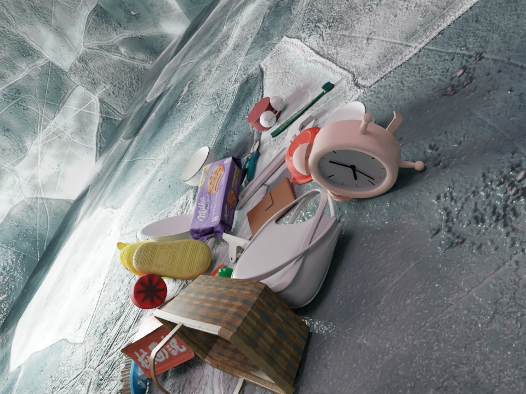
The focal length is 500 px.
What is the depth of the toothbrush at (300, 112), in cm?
115.5
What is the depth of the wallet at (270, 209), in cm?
100.9
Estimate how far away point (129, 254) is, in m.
1.207
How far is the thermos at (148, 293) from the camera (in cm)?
114.8
